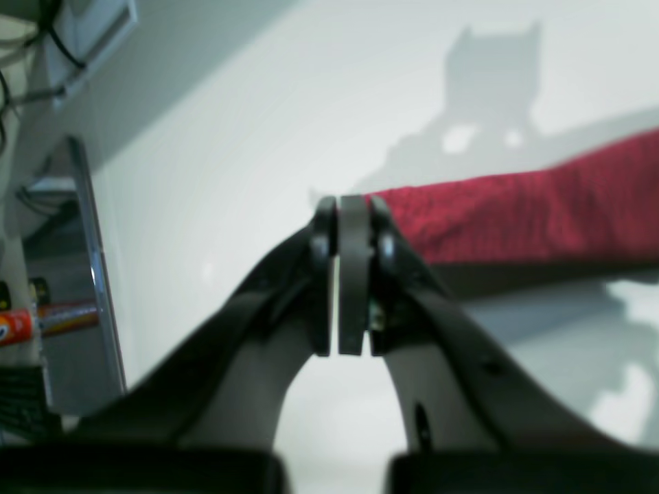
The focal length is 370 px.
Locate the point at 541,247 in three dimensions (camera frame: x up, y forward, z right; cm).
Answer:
(0.0, 17.3, 10.2)

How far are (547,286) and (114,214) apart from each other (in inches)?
18.37

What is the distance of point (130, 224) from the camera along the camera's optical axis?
1.444ft

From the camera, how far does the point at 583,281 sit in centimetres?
16.3

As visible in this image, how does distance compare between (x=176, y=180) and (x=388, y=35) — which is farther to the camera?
(x=176, y=180)

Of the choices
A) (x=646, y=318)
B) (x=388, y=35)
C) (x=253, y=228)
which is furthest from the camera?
(x=253, y=228)

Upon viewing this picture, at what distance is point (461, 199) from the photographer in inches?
7.64

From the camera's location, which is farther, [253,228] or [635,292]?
[253,228]

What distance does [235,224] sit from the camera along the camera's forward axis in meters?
0.318

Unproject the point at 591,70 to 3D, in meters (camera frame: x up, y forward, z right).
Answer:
(0.078, 0.158, 0.116)

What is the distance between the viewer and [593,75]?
6.20 inches

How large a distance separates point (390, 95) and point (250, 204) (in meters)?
0.141

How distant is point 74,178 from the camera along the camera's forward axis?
0.521 metres

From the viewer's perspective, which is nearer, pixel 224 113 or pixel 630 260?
pixel 630 260

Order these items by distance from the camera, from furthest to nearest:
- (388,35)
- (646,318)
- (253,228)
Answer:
(253,228)
(388,35)
(646,318)

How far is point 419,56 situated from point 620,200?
128 millimetres

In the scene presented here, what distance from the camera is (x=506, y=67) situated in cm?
18.0

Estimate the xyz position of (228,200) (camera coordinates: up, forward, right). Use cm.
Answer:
(3.9, 32.2, -8.5)

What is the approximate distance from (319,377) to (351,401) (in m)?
0.029

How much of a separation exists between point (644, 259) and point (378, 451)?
7.22 inches

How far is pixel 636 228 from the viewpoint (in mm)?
150

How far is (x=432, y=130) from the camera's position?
20.5 cm

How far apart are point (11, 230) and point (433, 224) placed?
33.46 inches
